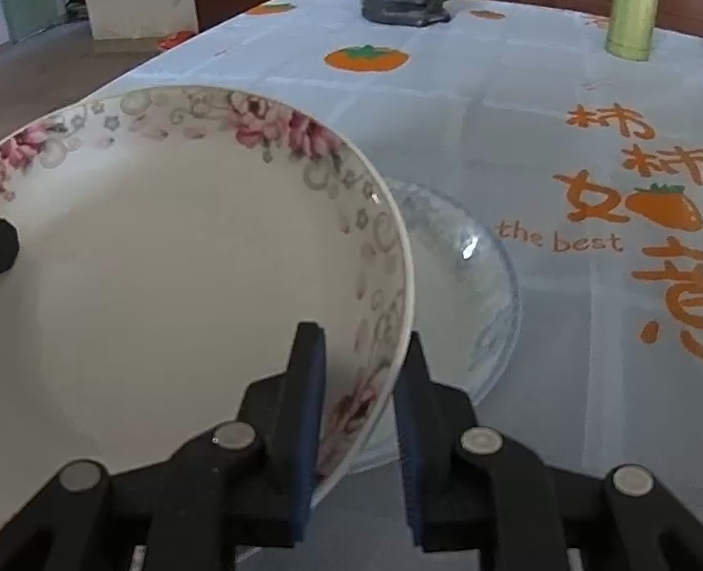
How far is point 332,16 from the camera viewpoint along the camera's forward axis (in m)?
0.640

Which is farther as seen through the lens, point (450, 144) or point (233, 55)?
point (233, 55)

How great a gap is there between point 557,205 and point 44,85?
3.941 m

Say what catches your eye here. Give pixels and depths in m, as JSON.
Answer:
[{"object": "blue-rimmed plate", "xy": [466, 287], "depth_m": 0.216}]

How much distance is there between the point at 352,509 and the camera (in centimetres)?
16.0

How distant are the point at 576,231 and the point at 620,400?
0.113m

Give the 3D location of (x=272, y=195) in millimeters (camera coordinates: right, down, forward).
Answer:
(-27, -31, 170)

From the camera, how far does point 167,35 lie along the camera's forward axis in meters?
3.125

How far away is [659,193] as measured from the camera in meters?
0.285

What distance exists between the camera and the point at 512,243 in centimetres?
25.6

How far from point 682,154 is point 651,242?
135mm

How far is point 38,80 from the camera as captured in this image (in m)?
3.155

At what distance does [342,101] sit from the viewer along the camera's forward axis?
1.327 feet

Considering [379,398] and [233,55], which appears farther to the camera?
[233,55]

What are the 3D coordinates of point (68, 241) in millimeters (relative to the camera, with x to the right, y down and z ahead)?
(-105, -14, 166)

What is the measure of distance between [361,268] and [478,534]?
86 millimetres

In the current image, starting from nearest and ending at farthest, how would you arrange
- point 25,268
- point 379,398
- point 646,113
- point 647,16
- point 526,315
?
point 379,398 < point 25,268 < point 526,315 < point 646,113 < point 647,16

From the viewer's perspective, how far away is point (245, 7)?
7.778 feet
